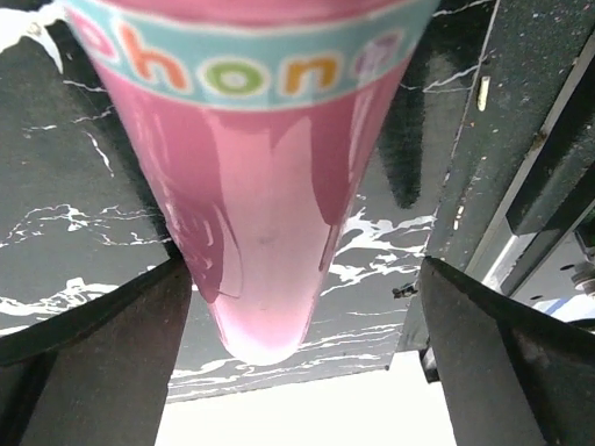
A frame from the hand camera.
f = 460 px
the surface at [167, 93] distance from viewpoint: 60 millimetres
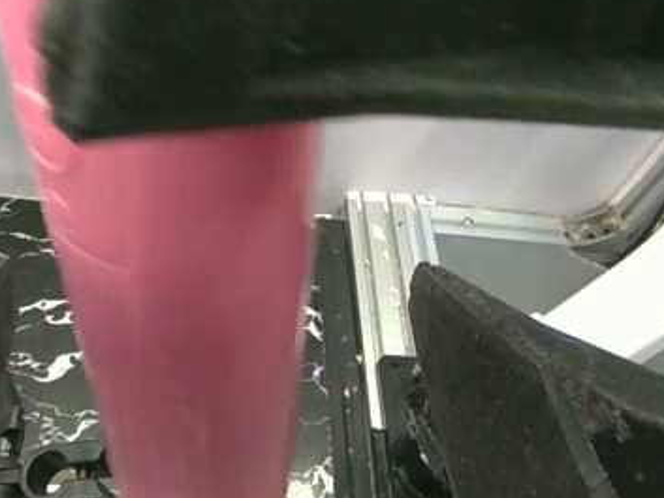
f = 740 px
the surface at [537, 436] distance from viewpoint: 97 millimetres
